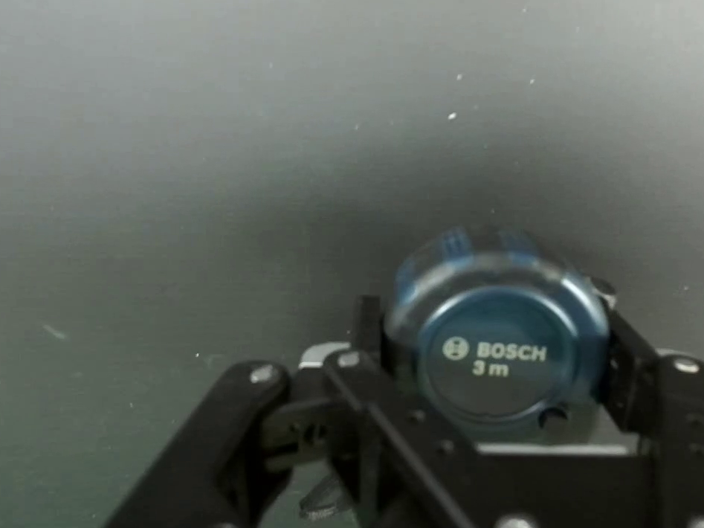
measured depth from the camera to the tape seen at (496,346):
13.7 cm
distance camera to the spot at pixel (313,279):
22.3 cm
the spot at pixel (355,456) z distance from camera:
11.4 cm
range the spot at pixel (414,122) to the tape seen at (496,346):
9.1 cm
